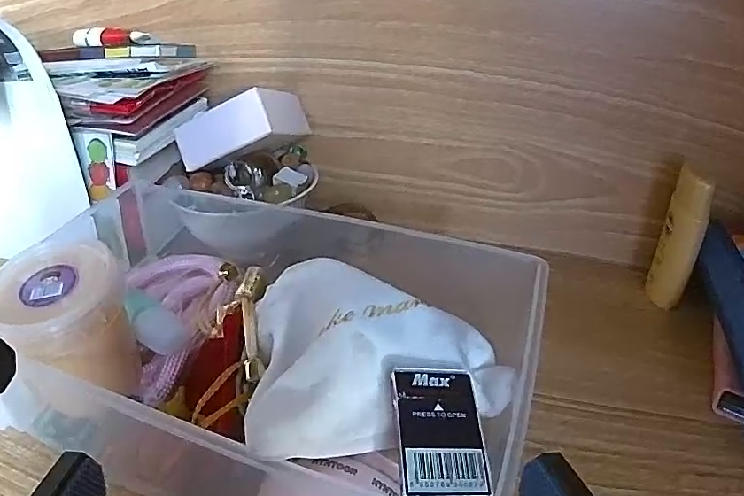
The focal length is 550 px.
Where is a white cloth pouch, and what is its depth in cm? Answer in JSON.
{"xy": [335, 329], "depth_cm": 18.5}
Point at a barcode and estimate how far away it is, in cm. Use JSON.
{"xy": [433, 469], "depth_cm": 15.1}
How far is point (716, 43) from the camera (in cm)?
25.6
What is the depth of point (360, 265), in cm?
29.7
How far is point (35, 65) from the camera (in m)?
0.273
